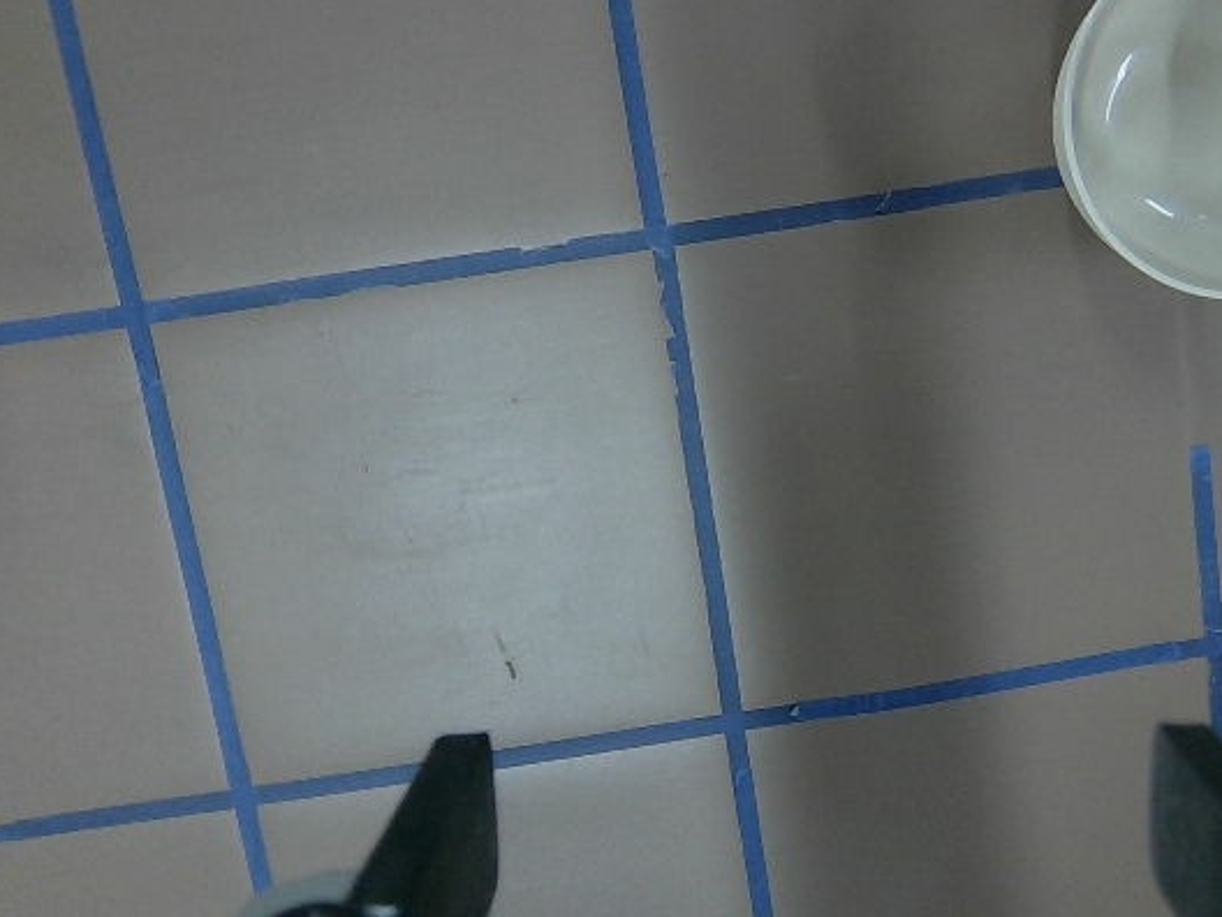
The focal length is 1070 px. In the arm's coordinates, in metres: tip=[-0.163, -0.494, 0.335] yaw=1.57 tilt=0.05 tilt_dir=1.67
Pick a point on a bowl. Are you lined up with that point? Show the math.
Bowl: at (1176, 174)
Spot straight below the gripper: (727, 411)
Offset right in the picture ≈ 0.209 m
Offset up in the picture ≈ 0.103 m
Picture right, in the arm's axes = (cos(yaw), sin(yaw)) = (cos(1.57), sin(1.57)) = (0.001, 1.000)
Picture up, in the arm's axes = (-sin(yaw), cos(yaw)) = (-1.000, 0.001)
Move = offset right * picture right + offset up * picture up = 0.209 * (0.001, 1.000) + 0.103 * (-1.000, 0.001) = (-0.103, 0.209) m
New position = tip + move = (-0.163, -0.494) + (-0.103, 0.209) = (-0.266, -0.285) m
Length of the move = sqrt((-0.103)^2 + 0.209^2) = 0.233 m
Lined up (within 0.02 m)? 0.233 >= 0.02, so no
